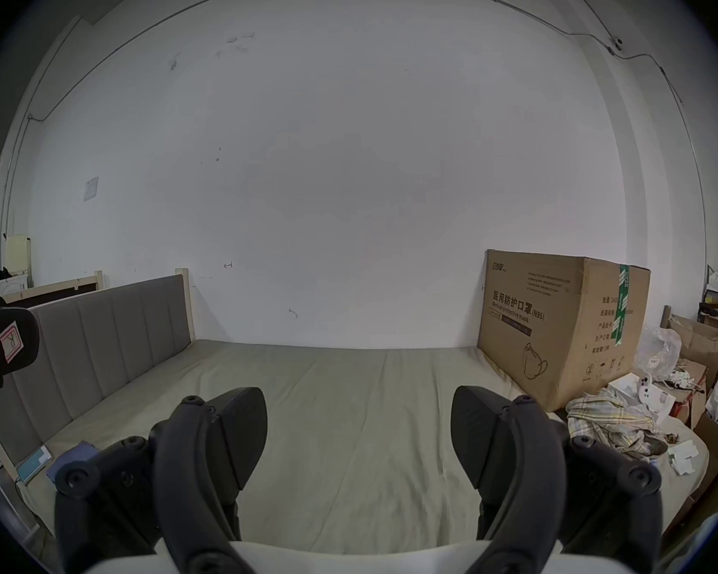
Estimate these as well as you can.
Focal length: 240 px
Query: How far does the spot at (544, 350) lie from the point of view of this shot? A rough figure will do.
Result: 25 inches
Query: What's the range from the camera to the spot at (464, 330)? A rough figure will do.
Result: 45 inches
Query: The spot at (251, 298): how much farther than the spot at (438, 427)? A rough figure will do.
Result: 21 inches
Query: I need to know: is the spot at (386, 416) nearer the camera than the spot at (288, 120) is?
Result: yep
